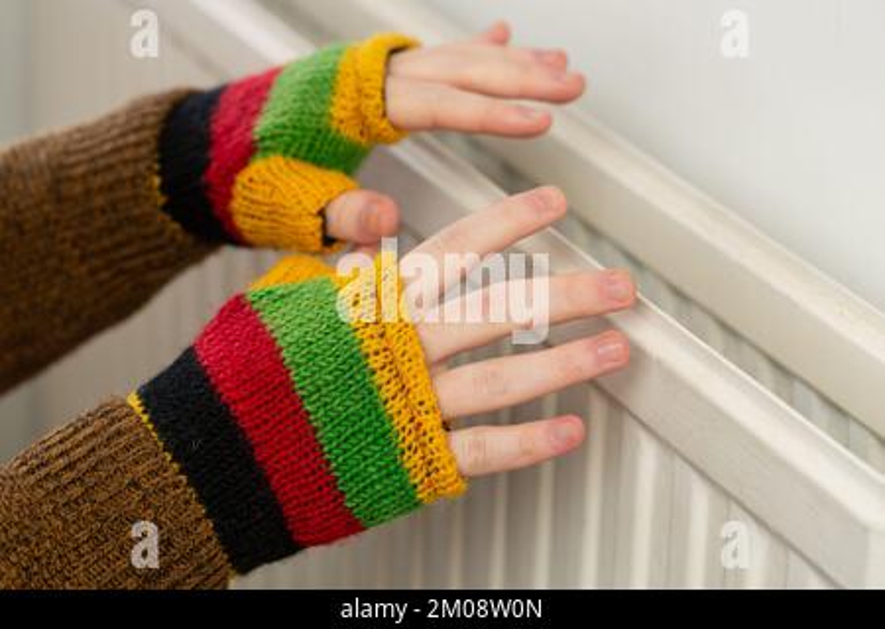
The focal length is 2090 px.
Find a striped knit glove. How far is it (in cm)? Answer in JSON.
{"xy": [301, 415], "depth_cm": 72.3}
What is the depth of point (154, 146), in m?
0.83
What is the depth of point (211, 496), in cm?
73.5
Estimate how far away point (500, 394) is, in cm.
73.0
